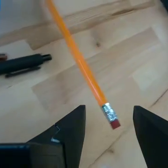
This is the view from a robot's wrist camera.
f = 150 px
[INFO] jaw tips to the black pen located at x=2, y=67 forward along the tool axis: 2.3 centimeters
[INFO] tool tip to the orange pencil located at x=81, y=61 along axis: 6.8 centimeters
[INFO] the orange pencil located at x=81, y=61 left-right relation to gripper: left
